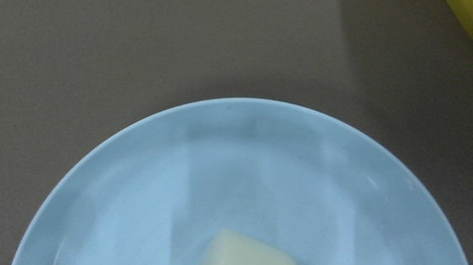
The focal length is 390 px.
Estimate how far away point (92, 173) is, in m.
0.158
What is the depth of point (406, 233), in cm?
16.1
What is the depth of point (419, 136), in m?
0.177
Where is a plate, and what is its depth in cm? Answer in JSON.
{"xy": [275, 172], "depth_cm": 17.1}
